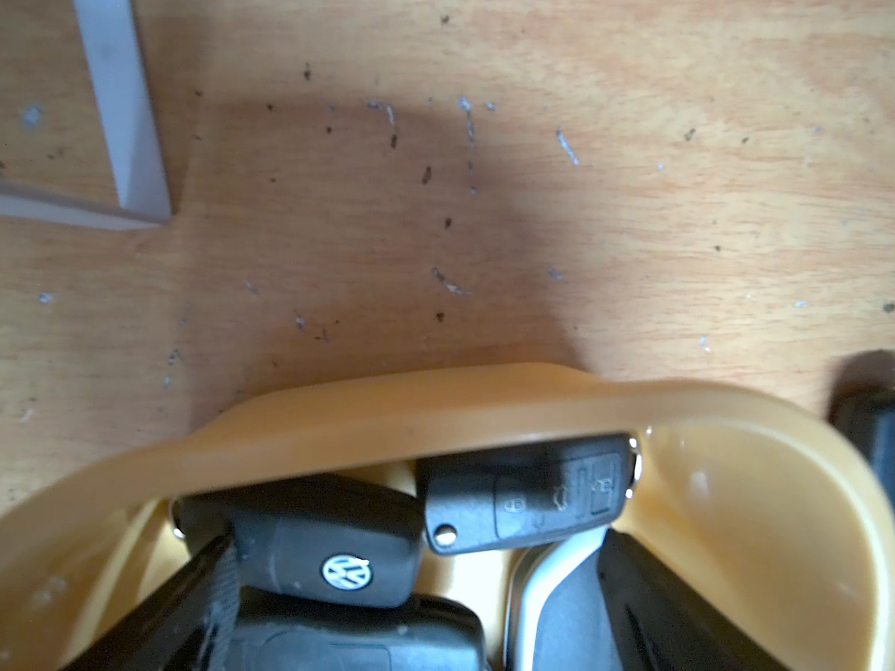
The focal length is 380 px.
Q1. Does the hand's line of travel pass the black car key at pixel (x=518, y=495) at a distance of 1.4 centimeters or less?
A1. Nope.

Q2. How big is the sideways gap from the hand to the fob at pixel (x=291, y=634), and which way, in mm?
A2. It's 32 millimeters left.

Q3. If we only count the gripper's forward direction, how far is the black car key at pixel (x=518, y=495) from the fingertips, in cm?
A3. Roughly 1 centimeter.

